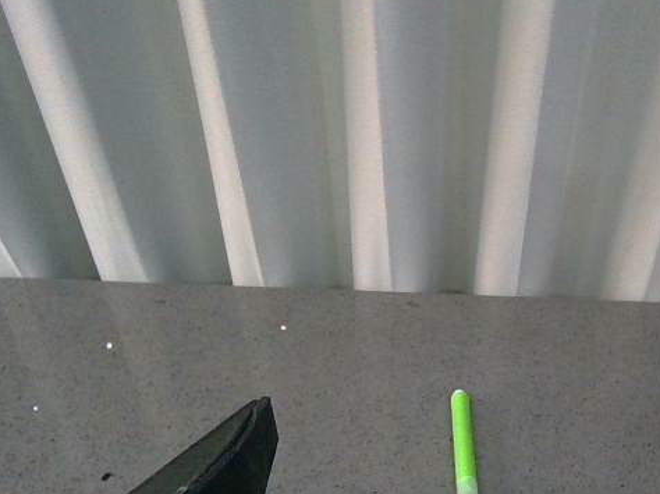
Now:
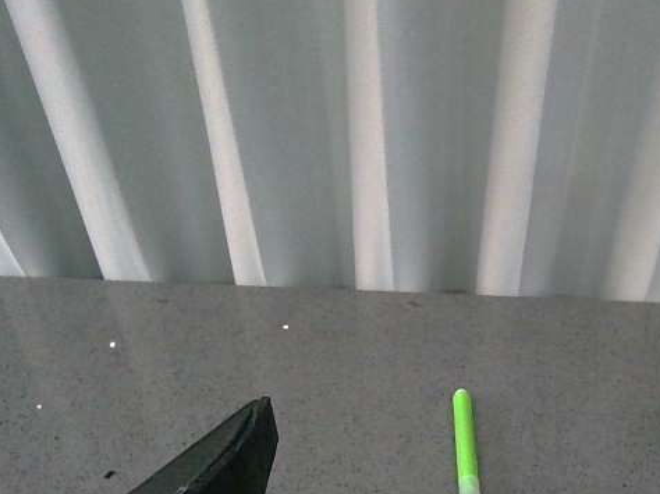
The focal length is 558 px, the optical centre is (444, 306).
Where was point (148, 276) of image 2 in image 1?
[145, 277]
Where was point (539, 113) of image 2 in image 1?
[536, 113]
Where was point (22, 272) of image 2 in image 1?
[19, 273]
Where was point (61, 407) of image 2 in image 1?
[58, 408]
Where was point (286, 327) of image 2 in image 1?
[283, 328]
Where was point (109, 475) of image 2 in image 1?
[106, 477]
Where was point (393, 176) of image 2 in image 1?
[390, 176]
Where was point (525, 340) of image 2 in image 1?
[523, 340]
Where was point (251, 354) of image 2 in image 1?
[248, 355]
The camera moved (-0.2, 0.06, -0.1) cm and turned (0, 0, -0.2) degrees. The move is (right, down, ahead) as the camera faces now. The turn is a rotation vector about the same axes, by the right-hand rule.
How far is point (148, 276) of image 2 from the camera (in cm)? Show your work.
Same point in image 1: (145, 277)
Lens distortion: small
Without the rotation = (145, 277) rotated by (0, 0, 0.2) degrees = (145, 276)
Shift in x = 145 − 148 = -3 px, too small to triangulate
Depth ≈ 66.9 cm
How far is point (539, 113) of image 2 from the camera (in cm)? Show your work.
Same point in image 1: (536, 113)
Lens distortion: small
Without the rotation = (536, 113) rotated by (0, 0, 0.2) degrees = (537, 113)
Shift in x = 537 − 539 = -2 px, too small to triangulate
Depth ≈ 54.6 cm
